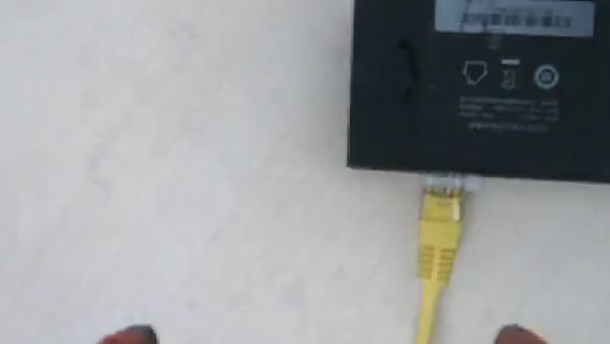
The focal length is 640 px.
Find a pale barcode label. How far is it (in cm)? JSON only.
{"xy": [459, 14], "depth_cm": 16.0}
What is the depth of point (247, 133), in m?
0.192
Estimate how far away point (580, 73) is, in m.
0.159
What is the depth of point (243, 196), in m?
0.192
